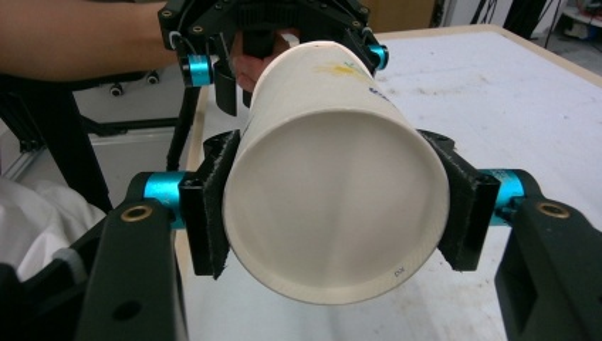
Camera-to-spot at pixel <570, 218> range? Answer in a sentence.
The z-distance from the camera to the spot at pixel <570, 218> is 0.064 meters.
Camera-to-spot at pixel <63, 78> range? Answer in a sentence.
The z-distance from the camera to the spot at pixel <63, 78> is 0.324 meters.
Camera-to-spot at pixel <496, 122> range? Answer in a sentence.
The z-distance from the camera to the spot at pixel <496, 122> is 0.345 meters.
Camera-to-spot at pixel <233, 306> range? Answer in a sentence.
The z-distance from the camera to the spot at pixel <233, 306> is 0.202 meters.
Camera-to-spot at pixel <367, 135> range? Answer in a sentence.
The z-distance from the camera to the spot at pixel <367, 135> is 0.069 meters.
Camera-to-spot at pixel <315, 50> range? Answer in a sentence.
The z-distance from the camera to the spot at pixel <315, 50> is 0.122 meters.
Tell me the distance from the camera to the spot at pixel <517, 24>. Answer in a sentence.
The spot at pixel <517, 24> lies at roughly 1.164 meters from the camera.
